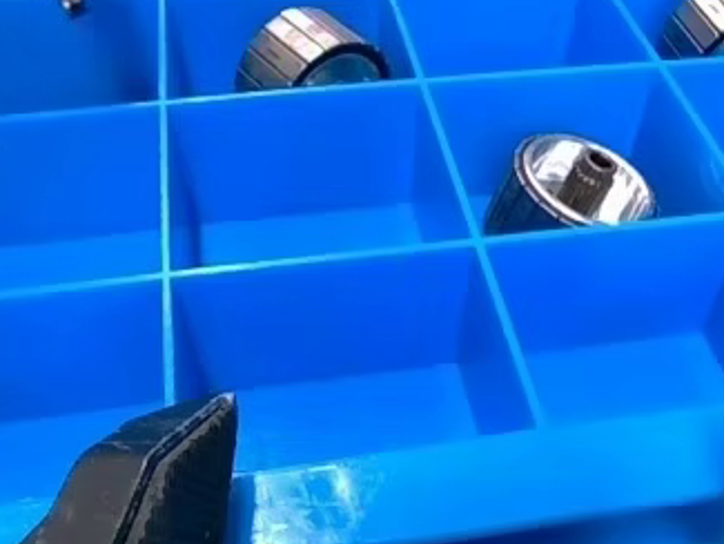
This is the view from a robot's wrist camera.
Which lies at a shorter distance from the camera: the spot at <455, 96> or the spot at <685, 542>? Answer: the spot at <685, 542>
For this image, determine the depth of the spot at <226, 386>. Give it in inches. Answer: 6.6 inches
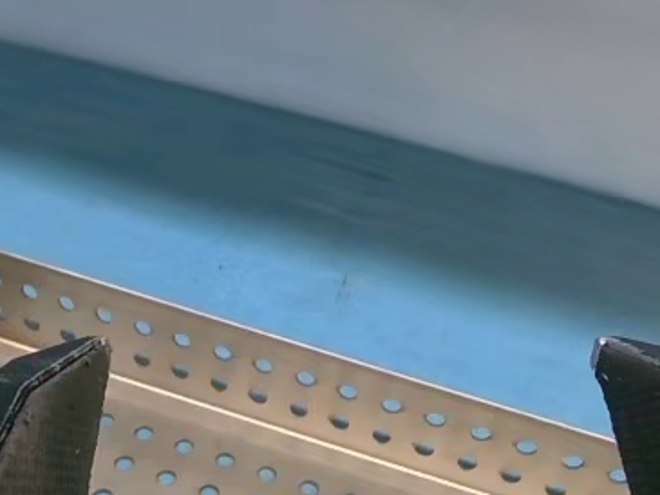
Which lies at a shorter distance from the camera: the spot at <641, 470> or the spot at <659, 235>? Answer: the spot at <641, 470>
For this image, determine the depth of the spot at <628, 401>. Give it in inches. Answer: 3.7 inches
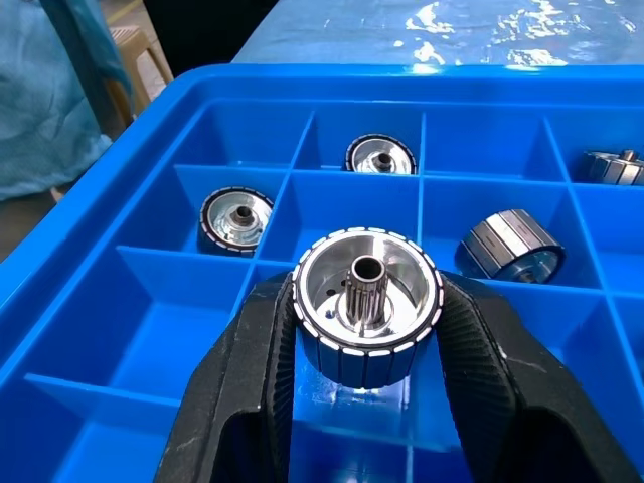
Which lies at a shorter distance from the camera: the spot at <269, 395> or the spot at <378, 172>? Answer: the spot at <269, 395>
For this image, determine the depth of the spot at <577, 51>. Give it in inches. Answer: 11.3 inches
